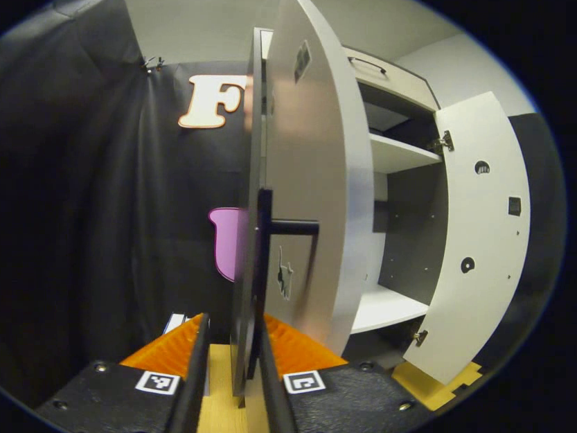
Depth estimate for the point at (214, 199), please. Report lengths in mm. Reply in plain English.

The camera sees the point at (214, 199) at a depth of 730 millimeters.

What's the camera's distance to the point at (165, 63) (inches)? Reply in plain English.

The depth of the point at (165, 63) is 25.7 inches.

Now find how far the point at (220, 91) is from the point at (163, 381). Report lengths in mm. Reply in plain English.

The 3D distance between the point at (163, 381) and the point at (220, 91) comes to 941 millimeters.

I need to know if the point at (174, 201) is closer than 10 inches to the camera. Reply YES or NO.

NO

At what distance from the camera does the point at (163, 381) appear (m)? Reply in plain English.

The point at (163, 381) has a depth from the camera of 0.051 meters.

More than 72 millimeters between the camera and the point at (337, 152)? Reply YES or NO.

YES

